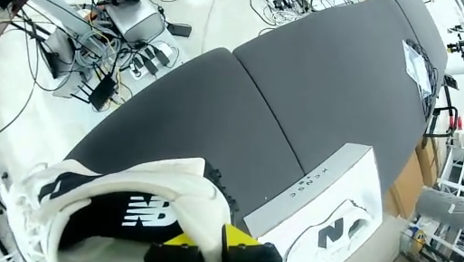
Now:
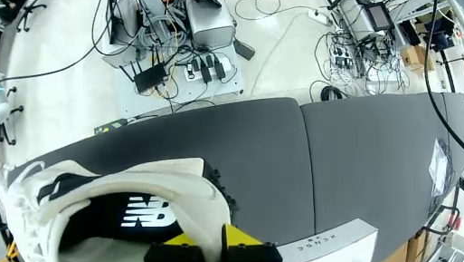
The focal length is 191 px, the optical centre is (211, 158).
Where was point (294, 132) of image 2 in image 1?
[234, 79]
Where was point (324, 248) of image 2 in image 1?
[319, 185]
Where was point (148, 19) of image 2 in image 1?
[78, 41]
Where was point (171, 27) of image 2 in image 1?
[103, 39]
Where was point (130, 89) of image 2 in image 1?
[89, 110]
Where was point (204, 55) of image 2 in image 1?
[143, 50]
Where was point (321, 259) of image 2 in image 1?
[320, 197]
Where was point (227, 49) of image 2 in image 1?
[162, 35]
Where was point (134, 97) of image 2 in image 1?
[95, 116]
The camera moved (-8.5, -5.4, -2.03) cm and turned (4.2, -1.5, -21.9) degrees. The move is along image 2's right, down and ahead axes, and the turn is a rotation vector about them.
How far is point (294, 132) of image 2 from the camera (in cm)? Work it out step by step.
Match in image 1: (234, 79)
Lens distortion: too large to triangulate
Depth ≈ 44.4 cm
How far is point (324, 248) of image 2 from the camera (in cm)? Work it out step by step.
Match in image 1: (319, 185)
Lens distortion: too large to triangulate
Depth ≈ 38.8 cm
